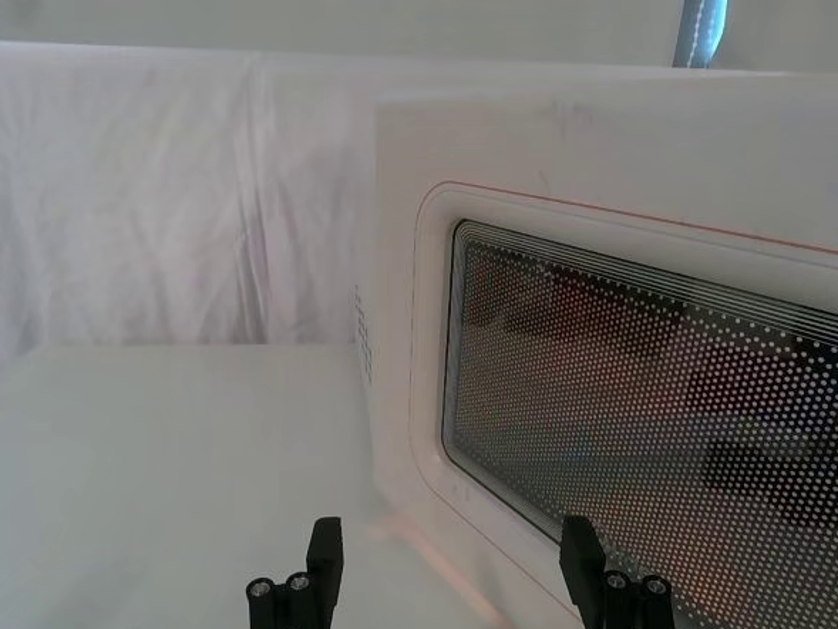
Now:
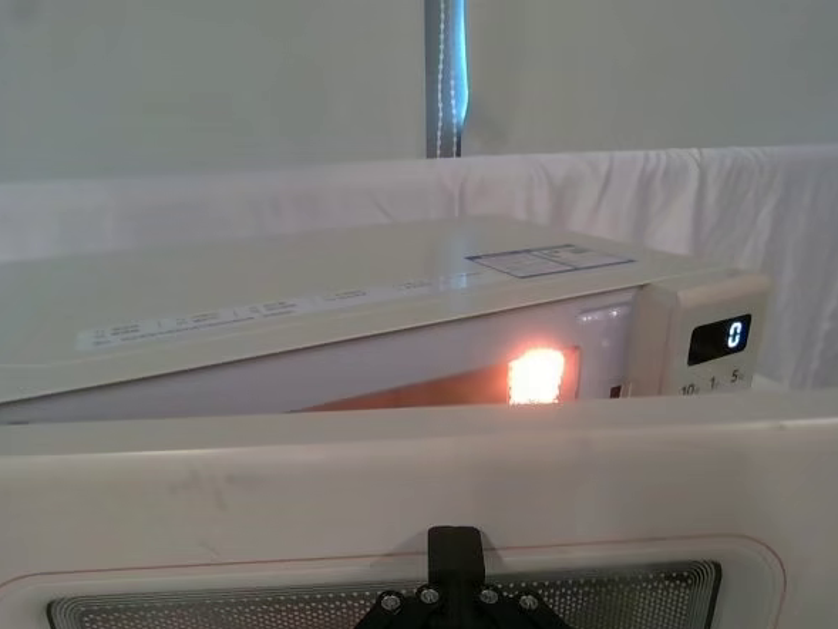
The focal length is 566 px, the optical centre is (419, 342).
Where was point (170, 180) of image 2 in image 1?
[470, 62]
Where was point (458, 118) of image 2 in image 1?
[711, 48]
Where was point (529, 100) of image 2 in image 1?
[788, 38]
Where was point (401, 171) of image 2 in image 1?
[664, 75]
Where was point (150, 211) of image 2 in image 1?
[452, 85]
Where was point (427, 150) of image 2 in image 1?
hidden
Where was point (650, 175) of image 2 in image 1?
out of view
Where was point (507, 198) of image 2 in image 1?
hidden
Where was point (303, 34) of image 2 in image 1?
out of view
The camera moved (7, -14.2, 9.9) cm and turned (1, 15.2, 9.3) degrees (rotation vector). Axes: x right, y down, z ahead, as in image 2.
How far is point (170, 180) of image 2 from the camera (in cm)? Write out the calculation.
In image 1: (470, 62)
Lens distortion: small
With the camera's turn undone = (470, 62) rotated by (-1, -15.2, -9.3) degrees = (273, 76)
Parallax in y = 76 - 180 = -104 px
Pixels from centre = 76 - 342 = -266 px
Depth = (focal length × move down - pixels from centre × move ahead) / parallax = (566 × (-14.2) - (-266) × 9.9) / (-104) = (-8037.2 - (-2633.4)) / (-104) = -5403.8 / (-104) = 52.0 cm
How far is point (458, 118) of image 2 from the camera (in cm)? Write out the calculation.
In image 1: (711, 48)
Lens distortion: small
With the camera's turn undone = (711, 48) rotated by (-1, -15.2, -9.3) degrees = (495, 56)
Parallax in y = 56 - 118 = -62 px
Pixels from centre = 56 - 342 = -286 px
Depth = (focal length × move down - pixels from centre × move ahead) / parallax = (566 × (-14.2) - (-286) × 9.9) / (-62) = (-8037.2 - (-2831.4)) / (-62) = -5205.8 / (-62) = 84.0 cm
